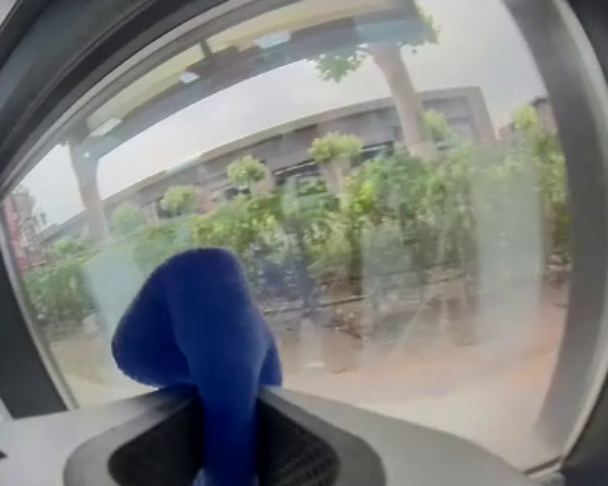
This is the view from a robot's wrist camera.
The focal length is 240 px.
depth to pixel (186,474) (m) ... 0.063
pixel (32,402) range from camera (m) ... 0.207
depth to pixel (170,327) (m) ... 0.086
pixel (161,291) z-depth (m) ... 0.087
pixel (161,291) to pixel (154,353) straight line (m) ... 0.029
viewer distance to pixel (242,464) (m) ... 0.073
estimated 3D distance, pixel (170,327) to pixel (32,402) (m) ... 0.540
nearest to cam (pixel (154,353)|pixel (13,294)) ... pixel (154,353)
